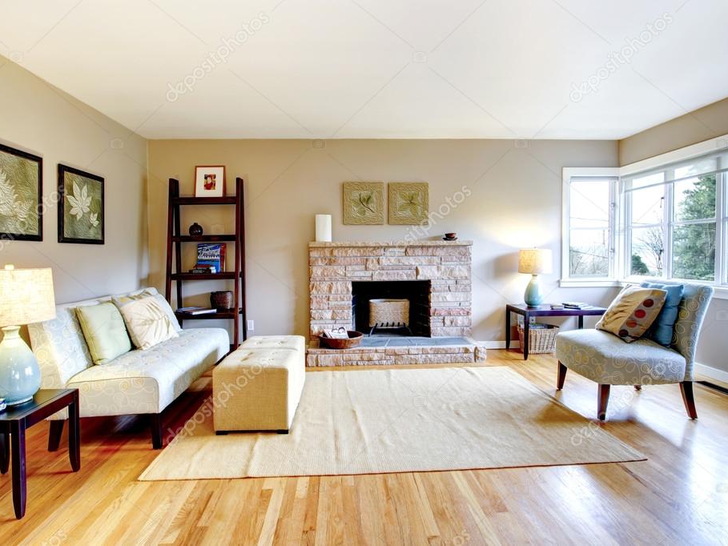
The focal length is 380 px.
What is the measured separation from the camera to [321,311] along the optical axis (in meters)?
4.38

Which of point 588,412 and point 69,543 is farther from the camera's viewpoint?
point 588,412

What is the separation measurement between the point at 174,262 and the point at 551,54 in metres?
4.16

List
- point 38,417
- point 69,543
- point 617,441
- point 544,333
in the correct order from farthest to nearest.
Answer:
point 544,333, point 617,441, point 38,417, point 69,543

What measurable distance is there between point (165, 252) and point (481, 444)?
3.91m

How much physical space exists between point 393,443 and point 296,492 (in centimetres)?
66

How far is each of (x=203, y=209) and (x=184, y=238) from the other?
434mm

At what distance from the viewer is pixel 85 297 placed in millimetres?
3357

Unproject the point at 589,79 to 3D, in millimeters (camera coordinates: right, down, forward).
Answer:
(1754, -1505, 2901)

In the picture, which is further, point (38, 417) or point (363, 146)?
point (363, 146)

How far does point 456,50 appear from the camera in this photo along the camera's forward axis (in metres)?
2.52

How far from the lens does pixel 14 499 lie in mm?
1679

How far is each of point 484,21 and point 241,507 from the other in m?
2.86

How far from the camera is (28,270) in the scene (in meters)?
1.86

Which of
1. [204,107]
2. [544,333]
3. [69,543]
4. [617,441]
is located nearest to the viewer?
[69,543]

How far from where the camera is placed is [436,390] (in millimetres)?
3151

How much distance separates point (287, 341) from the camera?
10.0 ft

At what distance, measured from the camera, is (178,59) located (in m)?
2.67

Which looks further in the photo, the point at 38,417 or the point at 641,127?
the point at 641,127

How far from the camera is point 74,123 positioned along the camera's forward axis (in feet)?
10.7

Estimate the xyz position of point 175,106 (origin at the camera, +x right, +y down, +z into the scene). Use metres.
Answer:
(-1.68, -1.49, 3.46)

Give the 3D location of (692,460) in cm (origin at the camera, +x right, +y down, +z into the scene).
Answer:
(179, 102, 201)

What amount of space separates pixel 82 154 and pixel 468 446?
3813 mm
